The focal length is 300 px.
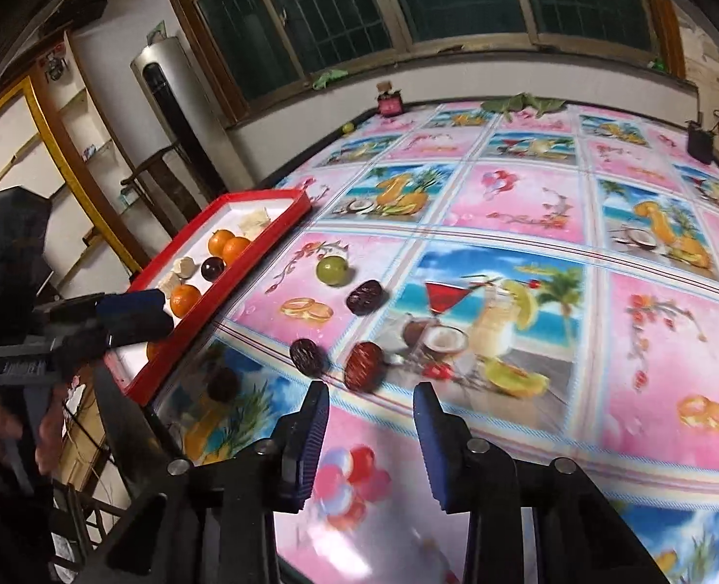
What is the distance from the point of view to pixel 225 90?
1.62 m

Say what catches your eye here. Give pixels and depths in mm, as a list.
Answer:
- tall white cylinder [176,118]: 1370 mm

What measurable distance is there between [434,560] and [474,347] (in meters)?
0.12

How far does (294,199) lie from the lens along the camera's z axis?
0.36 metres

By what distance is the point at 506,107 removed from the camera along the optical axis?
45.3cm

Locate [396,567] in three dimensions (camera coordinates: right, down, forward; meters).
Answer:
(0.015, 0.122, 0.090)

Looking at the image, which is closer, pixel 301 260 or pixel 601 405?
pixel 601 405

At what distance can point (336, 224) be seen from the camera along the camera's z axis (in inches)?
12.41

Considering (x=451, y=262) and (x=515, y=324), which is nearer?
(x=515, y=324)

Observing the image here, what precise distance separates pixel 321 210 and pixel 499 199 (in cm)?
20.5

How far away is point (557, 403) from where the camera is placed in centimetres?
12.0

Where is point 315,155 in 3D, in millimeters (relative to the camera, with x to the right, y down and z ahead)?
(-91, -278, 559)

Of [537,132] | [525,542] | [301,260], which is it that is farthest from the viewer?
[537,132]

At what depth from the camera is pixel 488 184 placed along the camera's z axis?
0.908ft

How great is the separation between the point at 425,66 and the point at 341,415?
146.7cm

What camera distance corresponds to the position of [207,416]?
0.19 metres

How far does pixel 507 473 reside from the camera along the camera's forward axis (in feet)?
0.20

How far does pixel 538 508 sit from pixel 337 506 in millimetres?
102
